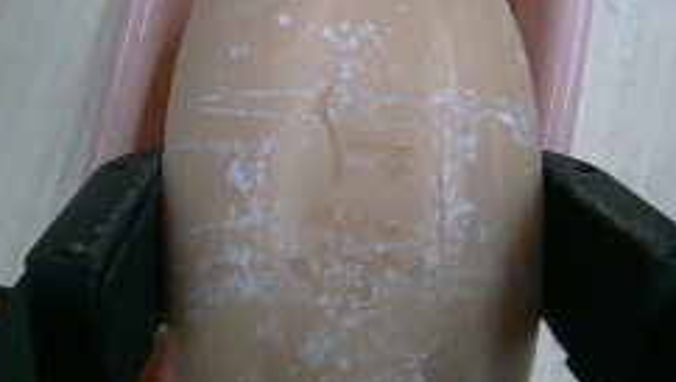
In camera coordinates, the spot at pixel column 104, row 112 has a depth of 0.111 metres.
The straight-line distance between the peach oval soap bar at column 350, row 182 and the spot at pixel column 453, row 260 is 0.016 metres.
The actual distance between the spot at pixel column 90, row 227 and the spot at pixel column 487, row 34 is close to 0.057 metres.
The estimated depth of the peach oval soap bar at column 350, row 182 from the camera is 0.075 metres.
